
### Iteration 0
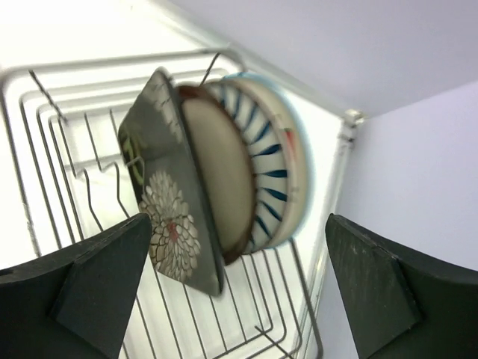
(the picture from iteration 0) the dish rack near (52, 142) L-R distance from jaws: left: 0.233 metres

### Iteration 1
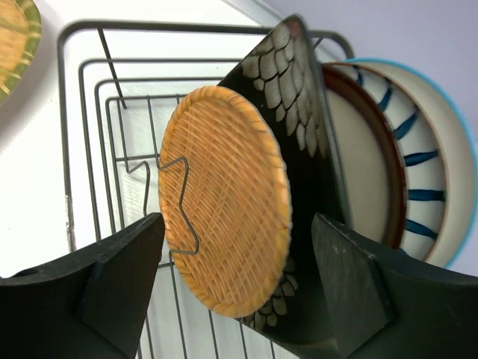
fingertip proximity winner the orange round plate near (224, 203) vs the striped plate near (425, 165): the orange round plate
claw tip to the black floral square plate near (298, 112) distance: 0.070 metres

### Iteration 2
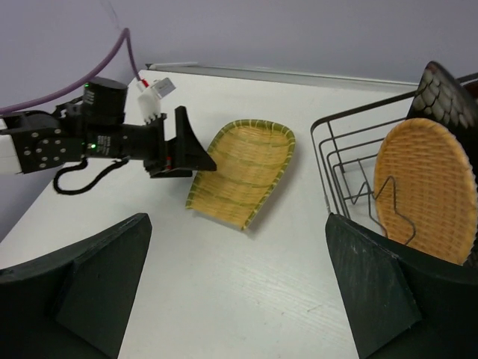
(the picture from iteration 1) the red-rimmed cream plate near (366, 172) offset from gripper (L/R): right: 0.079 metres
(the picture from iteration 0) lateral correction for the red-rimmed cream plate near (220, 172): left
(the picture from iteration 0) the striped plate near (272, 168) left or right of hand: right
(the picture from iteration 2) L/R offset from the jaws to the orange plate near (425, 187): right: 0.200 metres
